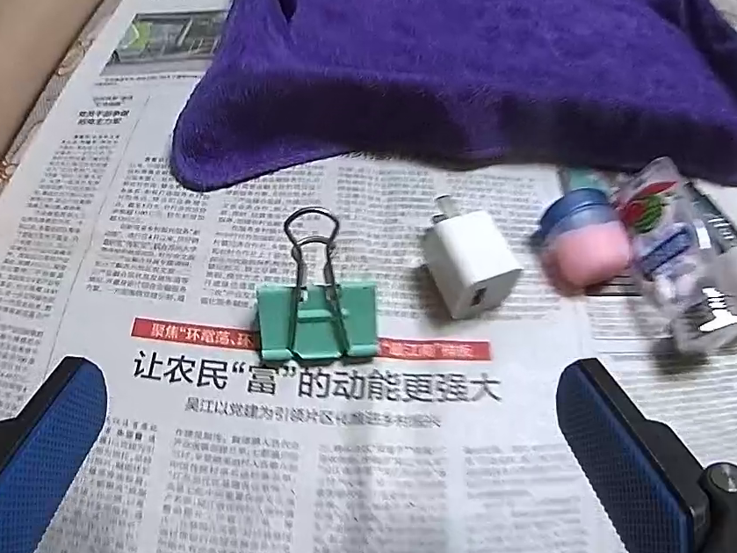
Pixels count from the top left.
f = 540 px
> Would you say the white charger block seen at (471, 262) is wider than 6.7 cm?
no
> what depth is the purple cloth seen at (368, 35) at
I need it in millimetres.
approx. 309 mm
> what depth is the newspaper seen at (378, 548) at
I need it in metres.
approx. 0.145 m
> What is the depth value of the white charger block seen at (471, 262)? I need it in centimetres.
approx. 18.4 cm
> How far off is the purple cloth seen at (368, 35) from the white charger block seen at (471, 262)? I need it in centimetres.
approx. 17.6 cm
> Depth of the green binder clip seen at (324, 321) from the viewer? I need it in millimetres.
approx. 183 mm
